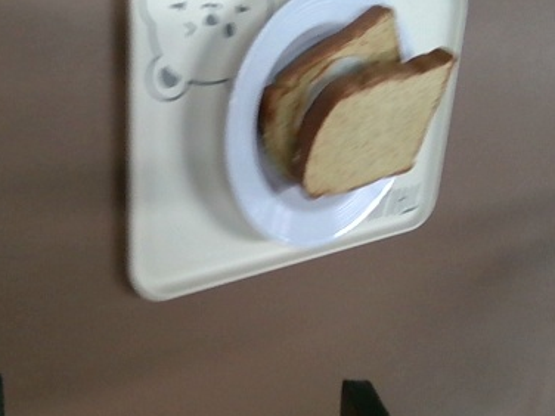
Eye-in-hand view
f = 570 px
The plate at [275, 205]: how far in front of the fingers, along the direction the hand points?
Around 33 centimeters to go.
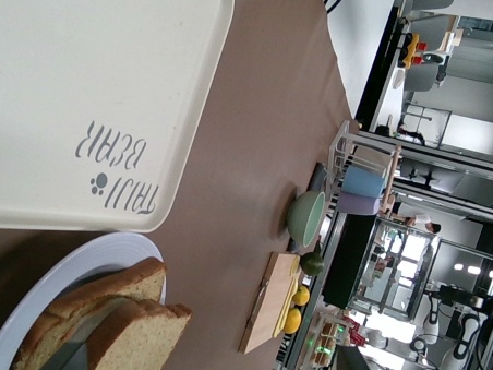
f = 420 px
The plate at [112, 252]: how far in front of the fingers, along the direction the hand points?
Around 18 centimeters to go.
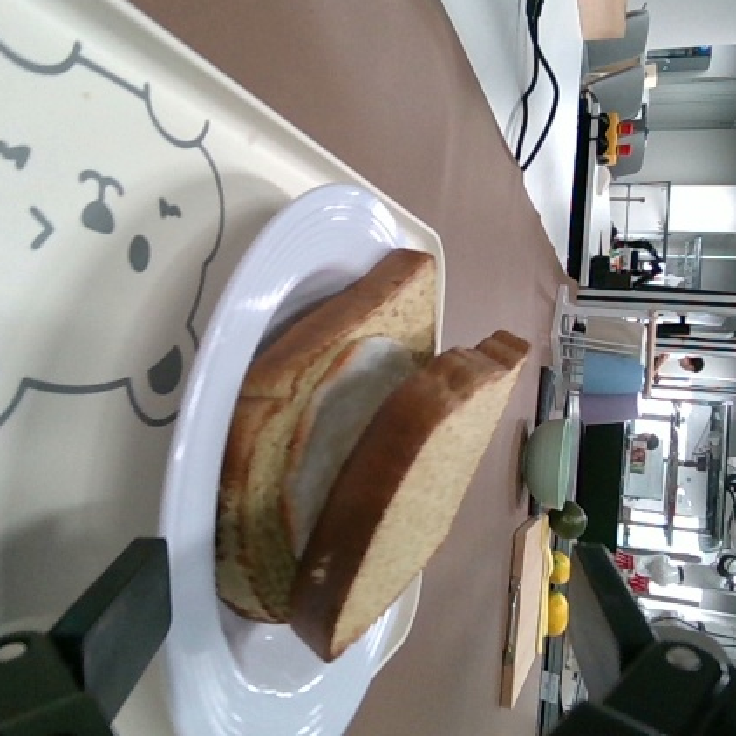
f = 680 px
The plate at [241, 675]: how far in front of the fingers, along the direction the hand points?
Around 5 centimeters to go.
